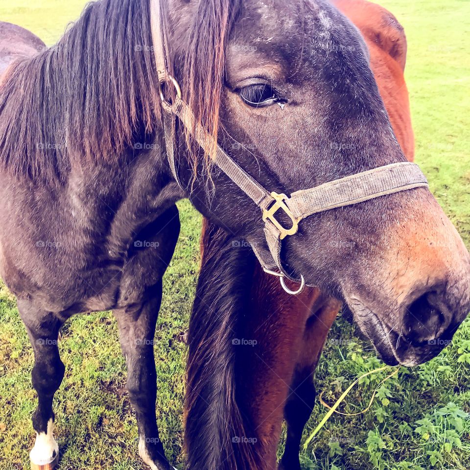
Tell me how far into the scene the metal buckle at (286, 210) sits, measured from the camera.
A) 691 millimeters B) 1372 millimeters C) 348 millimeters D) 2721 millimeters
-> A)
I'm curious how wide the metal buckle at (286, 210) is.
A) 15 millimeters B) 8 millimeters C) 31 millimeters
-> C)
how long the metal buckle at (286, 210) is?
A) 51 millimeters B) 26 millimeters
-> A)
